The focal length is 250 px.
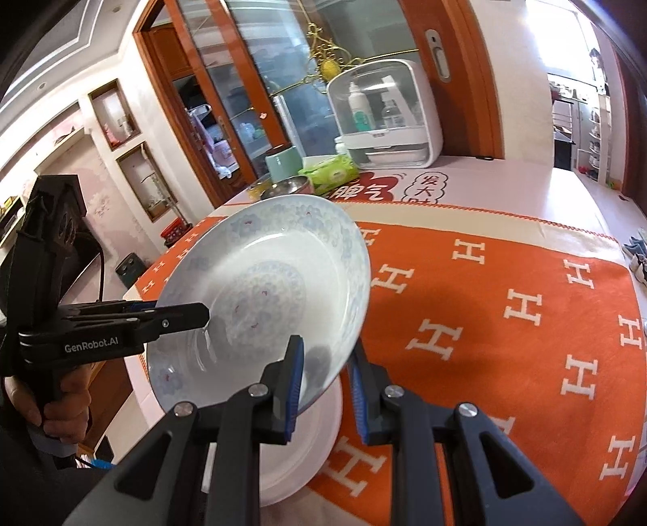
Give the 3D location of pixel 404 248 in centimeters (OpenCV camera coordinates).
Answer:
(11.6, -4.4, 34.4)

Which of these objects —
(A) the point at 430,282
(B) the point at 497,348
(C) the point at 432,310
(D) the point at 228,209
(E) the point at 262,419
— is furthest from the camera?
(D) the point at 228,209

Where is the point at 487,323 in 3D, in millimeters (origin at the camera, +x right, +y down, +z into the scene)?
(168, 46, 213)

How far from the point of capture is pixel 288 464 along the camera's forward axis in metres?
0.17

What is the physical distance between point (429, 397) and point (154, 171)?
83.92 inches

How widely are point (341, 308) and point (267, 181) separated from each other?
28.37 inches

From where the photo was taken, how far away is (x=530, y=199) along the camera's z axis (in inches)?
12.86

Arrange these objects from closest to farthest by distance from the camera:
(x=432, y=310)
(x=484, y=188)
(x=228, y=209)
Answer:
(x=432, y=310) < (x=484, y=188) < (x=228, y=209)

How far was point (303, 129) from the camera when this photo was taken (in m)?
0.79

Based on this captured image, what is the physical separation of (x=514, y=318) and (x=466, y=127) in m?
0.57

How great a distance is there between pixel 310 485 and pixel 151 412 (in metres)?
0.27

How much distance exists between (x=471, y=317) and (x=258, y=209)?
0.769 feet

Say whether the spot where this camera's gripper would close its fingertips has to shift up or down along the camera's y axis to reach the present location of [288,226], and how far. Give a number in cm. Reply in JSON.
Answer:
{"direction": "up", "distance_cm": 7.6}

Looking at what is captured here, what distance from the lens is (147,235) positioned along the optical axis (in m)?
1.56

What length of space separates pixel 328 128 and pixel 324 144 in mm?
70

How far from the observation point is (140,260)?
143.7cm

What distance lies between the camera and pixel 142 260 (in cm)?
156.9

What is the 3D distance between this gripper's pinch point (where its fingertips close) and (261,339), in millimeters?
44

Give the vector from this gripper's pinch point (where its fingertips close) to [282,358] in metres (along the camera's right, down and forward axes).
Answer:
(-0.025, 0.009, 0.005)

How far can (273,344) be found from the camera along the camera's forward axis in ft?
0.47

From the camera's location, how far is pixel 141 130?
4.143 ft

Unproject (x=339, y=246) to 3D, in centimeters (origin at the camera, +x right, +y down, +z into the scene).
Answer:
(0.9, -1.9, 14.8)

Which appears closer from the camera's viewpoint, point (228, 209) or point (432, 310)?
point (432, 310)

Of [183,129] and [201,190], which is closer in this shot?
[183,129]

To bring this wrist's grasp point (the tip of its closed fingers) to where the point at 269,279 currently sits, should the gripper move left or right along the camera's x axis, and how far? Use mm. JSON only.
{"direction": "left", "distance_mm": 40}

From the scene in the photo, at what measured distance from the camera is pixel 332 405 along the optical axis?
0.20 metres

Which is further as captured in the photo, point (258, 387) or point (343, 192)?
point (343, 192)
